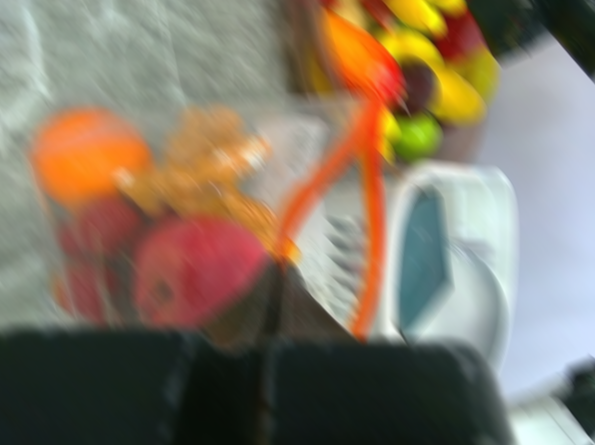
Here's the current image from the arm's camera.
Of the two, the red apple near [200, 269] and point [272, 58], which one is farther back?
point [272, 58]
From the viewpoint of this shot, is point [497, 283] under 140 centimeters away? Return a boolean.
true
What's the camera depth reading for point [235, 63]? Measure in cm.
39.4 centimeters
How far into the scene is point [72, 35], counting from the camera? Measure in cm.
28.4 centimeters
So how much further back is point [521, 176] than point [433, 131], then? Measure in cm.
10.3 centimeters
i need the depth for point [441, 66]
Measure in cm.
50.4 centimeters
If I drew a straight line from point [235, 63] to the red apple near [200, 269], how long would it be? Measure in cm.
28.4 centimeters
